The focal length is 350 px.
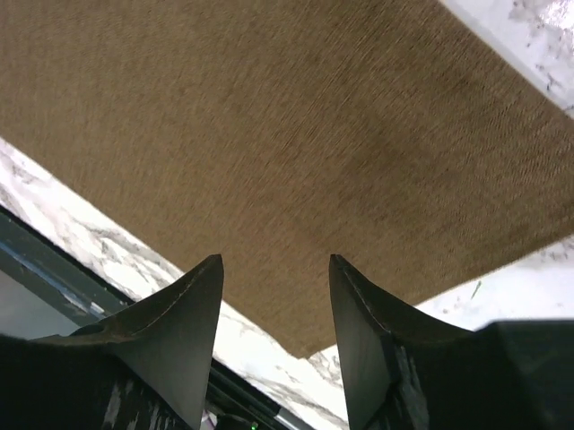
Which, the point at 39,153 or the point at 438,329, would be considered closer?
the point at 438,329

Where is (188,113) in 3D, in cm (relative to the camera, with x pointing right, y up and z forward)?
(-5.4, 5.6, 19.0)

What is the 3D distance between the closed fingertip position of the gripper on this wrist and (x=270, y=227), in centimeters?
6.9

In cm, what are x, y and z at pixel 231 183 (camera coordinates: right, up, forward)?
(-3.4, 2.0, 20.7)

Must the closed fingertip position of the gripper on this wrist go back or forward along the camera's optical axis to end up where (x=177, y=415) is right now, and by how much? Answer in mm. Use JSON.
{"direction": "back", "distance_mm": 60}

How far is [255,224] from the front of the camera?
220mm

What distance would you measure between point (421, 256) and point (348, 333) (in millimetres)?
100

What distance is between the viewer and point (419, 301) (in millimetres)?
207

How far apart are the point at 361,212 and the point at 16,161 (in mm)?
281

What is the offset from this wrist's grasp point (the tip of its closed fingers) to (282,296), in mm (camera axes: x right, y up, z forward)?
(1, -37, 102)

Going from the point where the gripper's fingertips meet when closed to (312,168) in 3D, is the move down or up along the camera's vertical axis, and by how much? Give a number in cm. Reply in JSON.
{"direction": "up", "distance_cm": 4.4}

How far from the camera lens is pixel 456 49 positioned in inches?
5.10

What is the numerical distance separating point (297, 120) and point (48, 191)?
239 mm

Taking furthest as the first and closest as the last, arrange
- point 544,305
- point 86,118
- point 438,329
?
point 86,118, point 544,305, point 438,329

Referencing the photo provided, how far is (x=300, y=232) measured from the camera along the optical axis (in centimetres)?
21.0

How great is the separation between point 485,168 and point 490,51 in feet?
0.156

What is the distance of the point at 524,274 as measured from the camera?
0.173 metres

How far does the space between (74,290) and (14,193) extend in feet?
0.419

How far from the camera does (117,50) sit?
183mm

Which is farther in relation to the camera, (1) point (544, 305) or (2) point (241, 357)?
(2) point (241, 357)

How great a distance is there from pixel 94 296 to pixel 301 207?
29.6cm

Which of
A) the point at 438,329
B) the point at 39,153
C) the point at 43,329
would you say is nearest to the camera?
the point at 438,329

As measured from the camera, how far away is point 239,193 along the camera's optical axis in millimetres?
210

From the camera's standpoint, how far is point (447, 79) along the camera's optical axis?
13.6 centimetres

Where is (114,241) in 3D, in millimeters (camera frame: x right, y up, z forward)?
(-148, -21, 296)

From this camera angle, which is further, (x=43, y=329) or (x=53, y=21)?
(x=43, y=329)

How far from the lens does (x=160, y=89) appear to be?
0.616 feet
